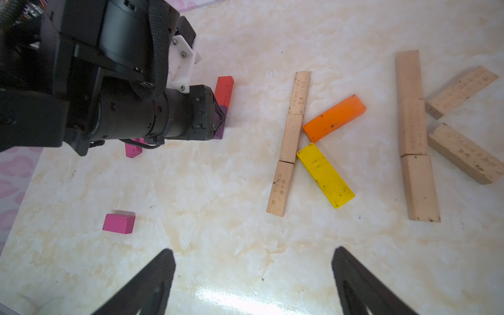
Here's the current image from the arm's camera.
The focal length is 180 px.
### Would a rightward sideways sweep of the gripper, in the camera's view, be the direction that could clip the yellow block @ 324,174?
yes

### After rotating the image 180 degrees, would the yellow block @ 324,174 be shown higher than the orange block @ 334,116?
yes

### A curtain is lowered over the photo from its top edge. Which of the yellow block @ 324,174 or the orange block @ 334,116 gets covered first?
the orange block

